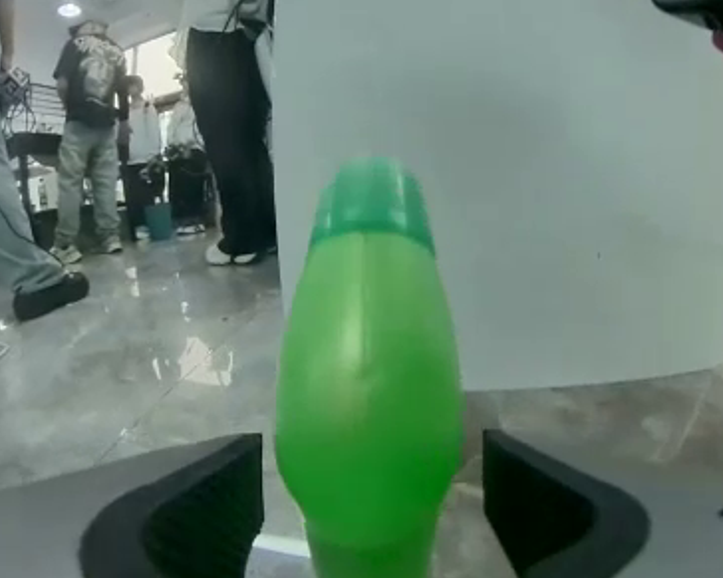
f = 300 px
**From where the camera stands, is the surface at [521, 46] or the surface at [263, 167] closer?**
Should be the surface at [521, 46].

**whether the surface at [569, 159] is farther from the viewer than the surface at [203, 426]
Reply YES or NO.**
NO.

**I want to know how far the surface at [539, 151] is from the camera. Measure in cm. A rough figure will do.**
It's about 26 cm away.

